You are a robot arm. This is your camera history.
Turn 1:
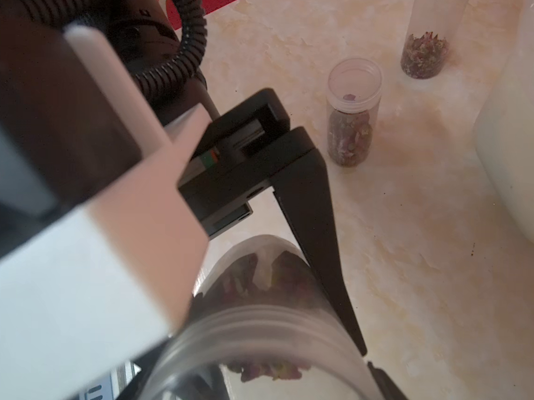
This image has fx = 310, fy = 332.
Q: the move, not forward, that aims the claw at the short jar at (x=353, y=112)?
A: Right by 0.093 m, then up by 0.030 m
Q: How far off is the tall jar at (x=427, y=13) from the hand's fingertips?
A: About 0.414 m
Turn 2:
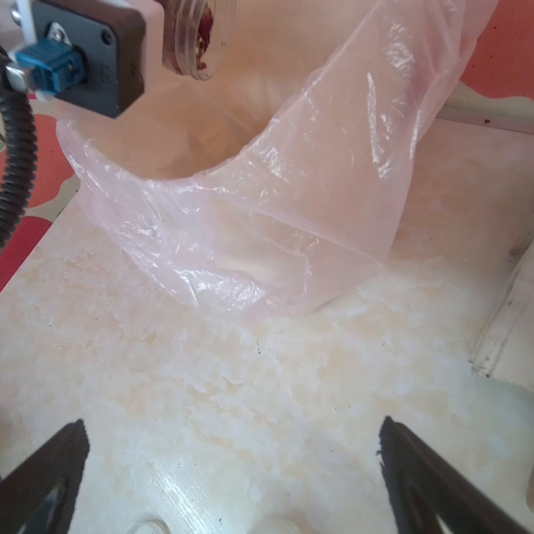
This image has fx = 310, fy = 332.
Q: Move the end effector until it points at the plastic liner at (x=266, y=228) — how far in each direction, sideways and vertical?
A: Right by 0.014 m, then up by 0.040 m
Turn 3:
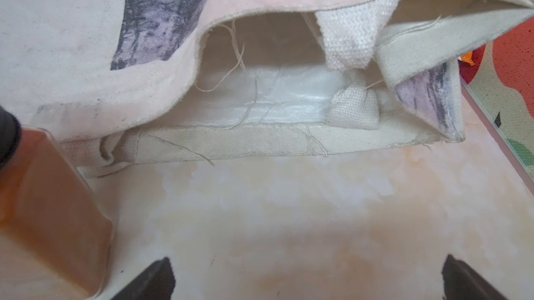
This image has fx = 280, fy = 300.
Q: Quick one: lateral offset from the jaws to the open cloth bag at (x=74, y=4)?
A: Left by 0.178 m
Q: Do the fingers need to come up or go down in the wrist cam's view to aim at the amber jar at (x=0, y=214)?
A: Up
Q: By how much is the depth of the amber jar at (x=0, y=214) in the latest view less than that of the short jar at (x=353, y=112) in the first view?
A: 0.217 m
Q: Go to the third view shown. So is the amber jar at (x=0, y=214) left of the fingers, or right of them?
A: Left
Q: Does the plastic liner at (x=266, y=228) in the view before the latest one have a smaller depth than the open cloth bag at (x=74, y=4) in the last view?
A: Yes
